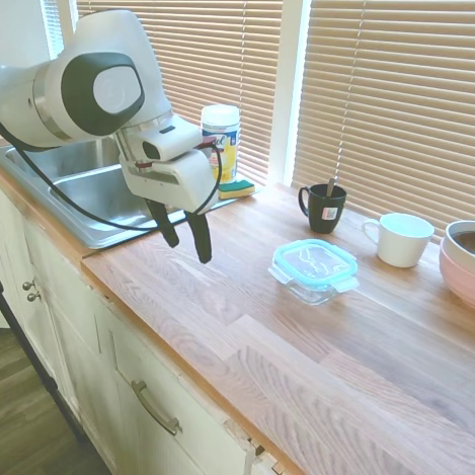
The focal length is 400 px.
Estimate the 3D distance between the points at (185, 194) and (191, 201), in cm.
1.3
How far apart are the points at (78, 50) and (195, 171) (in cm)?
18.8
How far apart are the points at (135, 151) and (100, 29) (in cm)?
14.5
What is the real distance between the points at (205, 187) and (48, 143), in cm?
19.8
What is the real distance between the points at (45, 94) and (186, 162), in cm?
17.5
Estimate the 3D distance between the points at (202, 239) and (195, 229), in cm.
2.4
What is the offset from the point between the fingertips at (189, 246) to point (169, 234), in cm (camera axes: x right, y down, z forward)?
-3.4, -2.0, 1.9
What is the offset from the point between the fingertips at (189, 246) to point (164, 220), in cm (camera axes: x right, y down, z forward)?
-4.2, -4.3, 0.7
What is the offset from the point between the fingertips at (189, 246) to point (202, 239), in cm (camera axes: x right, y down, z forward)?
2.0, -1.3, -5.7
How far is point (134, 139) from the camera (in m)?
0.513
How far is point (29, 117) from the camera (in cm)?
44.8
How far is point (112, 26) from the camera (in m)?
0.456
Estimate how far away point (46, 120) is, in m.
0.438
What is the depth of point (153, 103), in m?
0.508
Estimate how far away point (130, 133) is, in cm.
51.4
